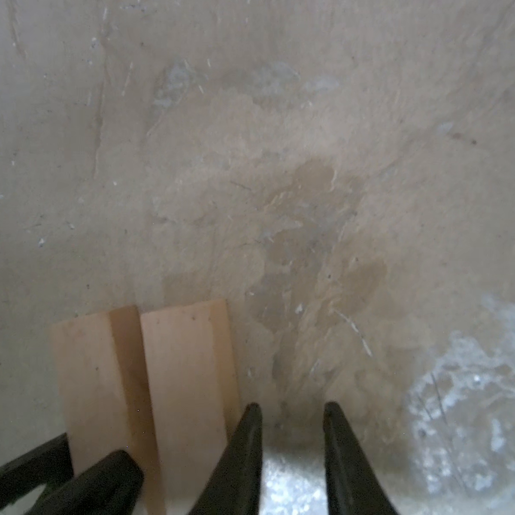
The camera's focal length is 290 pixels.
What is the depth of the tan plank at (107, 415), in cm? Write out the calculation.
Physical size ≈ 2.9 cm
Endpoints: (65, 421), (151, 409)
Size in the image = √((151 - 65)² + (421 - 409)²) = 87 px
Distance = focal length × physical size / size in the image = 290 × 2.9 / 87 = 9.7 cm
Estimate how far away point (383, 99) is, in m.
0.10
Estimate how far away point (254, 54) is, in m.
0.10
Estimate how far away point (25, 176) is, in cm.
11.9
